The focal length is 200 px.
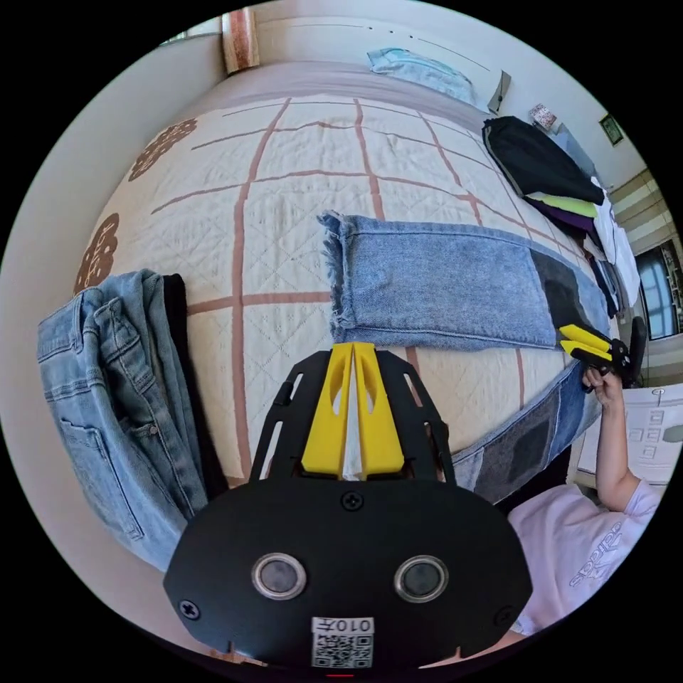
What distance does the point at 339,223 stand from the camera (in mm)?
215

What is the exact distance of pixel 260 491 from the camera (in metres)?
0.048

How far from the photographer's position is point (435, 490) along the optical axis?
0.155 feet

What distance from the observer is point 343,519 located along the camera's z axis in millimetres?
42

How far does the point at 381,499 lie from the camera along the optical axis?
0.047 m

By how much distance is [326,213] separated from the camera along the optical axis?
21.7cm

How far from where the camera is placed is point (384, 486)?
0.164 feet

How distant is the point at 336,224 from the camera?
8.49 inches
